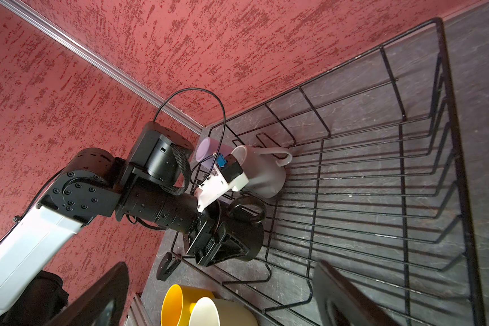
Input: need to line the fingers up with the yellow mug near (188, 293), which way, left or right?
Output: Pretty sure it's left.
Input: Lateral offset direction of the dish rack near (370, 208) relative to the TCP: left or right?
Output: Right!
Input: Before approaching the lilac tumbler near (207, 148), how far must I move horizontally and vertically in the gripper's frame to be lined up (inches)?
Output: Go 1.1 in to the left and 2.7 in down.
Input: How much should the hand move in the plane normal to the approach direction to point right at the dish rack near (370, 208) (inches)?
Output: The alignment correction needed for the dish rack near (370, 208) in the gripper's own frame is 8.8 in to the right and 3.5 in down.
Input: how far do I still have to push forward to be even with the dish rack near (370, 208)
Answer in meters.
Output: About 0.164 m, forward only.
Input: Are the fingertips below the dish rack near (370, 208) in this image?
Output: Yes.
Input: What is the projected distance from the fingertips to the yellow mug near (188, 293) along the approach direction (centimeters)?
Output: I'd say 17.8 cm.
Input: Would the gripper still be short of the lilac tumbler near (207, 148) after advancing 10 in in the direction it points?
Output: Yes.
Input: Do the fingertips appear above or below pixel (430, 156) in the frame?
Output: The fingertips appear below pixel (430, 156) in the frame.
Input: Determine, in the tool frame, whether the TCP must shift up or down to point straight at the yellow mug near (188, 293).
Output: To aim directly at the yellow mug near (188, 293), the end effector must shift, in its own frame, down.
